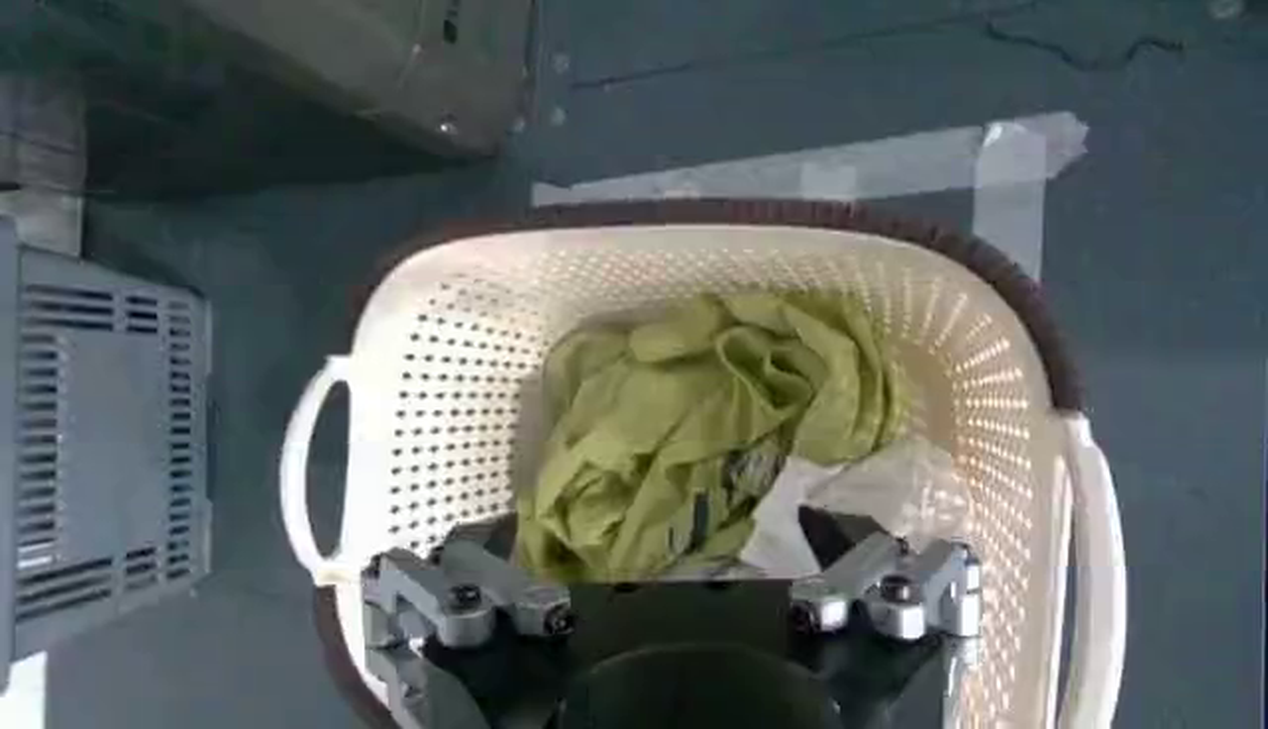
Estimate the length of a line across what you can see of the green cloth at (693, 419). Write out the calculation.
True size ≈ 13.3 cm
Endpoints: (665, 317), (731, 553)
Size in pixels = sqrt((731 - 665)^2 + (553 - 317)^2) = 245 px
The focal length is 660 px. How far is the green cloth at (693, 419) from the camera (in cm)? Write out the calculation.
Depth = focal length * true size / size in pixels = 660 * 13.3 / 245 = 35.8 cm
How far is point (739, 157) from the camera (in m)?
0.417
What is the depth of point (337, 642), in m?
0.319
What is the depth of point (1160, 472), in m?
0.317
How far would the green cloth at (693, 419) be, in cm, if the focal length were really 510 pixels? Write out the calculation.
Depth = focal length * true size / size in pixels = 510 * 13.3 / 245 = 27.7 cm
